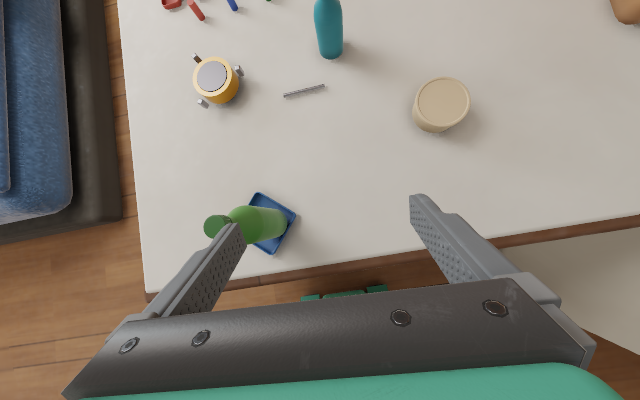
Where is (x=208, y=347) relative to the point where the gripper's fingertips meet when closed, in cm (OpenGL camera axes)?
(-2.9, -2.1, 9.6)

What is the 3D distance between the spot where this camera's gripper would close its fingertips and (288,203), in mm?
437

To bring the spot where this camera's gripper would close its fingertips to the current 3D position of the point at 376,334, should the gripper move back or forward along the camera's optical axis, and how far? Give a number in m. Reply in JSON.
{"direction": "back", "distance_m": 0.101}

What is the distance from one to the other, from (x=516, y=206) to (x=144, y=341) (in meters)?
0.669

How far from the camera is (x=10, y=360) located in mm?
1521

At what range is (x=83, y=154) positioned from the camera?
136.9 cm

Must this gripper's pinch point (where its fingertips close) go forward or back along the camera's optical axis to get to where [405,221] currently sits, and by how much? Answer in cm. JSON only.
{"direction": "forward", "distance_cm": 39.2}

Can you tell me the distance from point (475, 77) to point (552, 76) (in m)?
0.165

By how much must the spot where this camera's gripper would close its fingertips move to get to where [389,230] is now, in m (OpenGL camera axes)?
(0.163, -0.058, -0.394)

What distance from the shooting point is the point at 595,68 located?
0.520m

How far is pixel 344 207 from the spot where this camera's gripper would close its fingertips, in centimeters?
41.6

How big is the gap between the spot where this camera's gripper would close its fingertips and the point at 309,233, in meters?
0.423

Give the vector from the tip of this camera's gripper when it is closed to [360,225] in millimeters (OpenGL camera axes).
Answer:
(96, -47, -403)

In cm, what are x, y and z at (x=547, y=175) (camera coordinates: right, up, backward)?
(50.9, 5.5, -51.4)

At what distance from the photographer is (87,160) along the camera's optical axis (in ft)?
4.473

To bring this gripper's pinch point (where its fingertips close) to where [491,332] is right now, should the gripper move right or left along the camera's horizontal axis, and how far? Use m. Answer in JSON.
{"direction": "right", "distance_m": 0.033}

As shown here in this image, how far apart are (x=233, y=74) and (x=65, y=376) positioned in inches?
86.32

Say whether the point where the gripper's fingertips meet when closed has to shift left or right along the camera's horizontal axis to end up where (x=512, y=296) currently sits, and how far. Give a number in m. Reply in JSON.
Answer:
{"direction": "right", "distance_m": 0.043}

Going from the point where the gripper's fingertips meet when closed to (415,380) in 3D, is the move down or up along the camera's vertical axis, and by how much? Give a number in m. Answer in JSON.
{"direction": "down", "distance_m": 0.018}

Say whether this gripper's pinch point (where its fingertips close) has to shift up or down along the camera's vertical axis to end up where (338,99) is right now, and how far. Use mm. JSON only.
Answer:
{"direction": "up", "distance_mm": 272}
